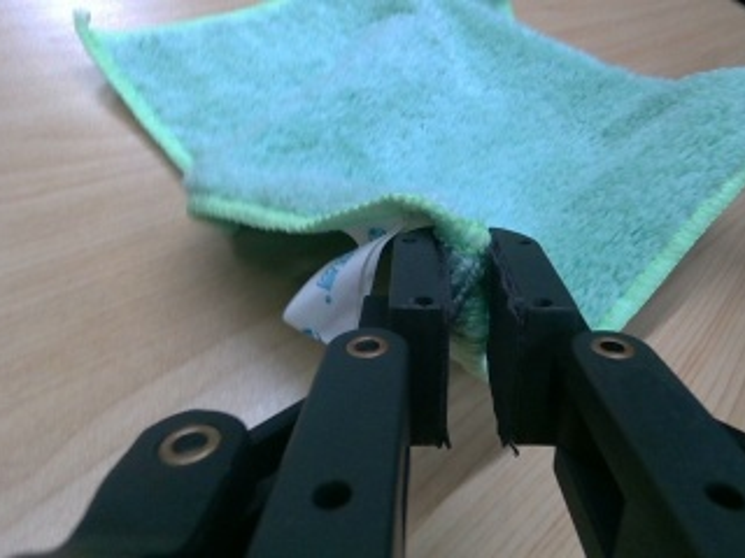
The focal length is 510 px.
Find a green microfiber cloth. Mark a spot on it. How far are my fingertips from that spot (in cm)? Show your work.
Where the fingertips would meet: at (450, 257), depth: about 10.8 cm
Green microfiber cloth: at (341, 115), depth: about 20.7 cm
Forward = object depth - fingertip depth = 20.7 - 10.8 = 9.9 cm
Right of the fingertips: about -4.1 cm
Down from the fingertips: about -6.3 cm
Straight-line distance = sqrt(forward^2 + right^2 + down^2) = sqrt(9.9^2 + (-4.1)^2 + (-6.3)^2) = 12.4 cm
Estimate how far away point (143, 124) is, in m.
0.189
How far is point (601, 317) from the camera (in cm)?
15.1
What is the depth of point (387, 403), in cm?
6.3
